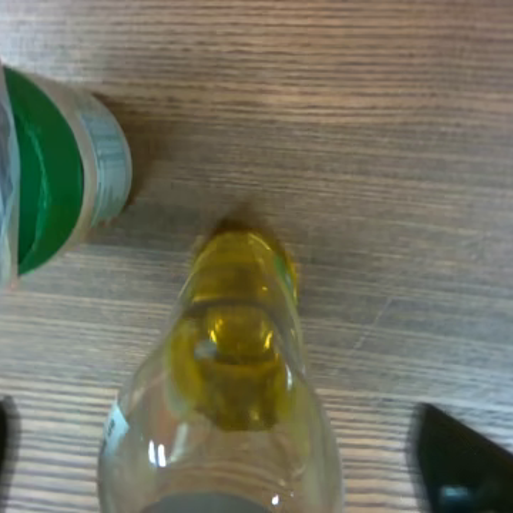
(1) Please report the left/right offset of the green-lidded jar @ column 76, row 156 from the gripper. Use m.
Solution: The left-right offset of the green-lidded jar @ column 76, row 156 with respect to the end effector is 0.040 meters left.
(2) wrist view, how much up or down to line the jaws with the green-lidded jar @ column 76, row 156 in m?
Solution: Relative to where the jaws point in the wrist view, the green-lidded jar @ column 76, row 156 is 0.042 meters up.
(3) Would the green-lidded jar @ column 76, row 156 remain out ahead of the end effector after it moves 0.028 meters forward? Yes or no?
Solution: Yes.
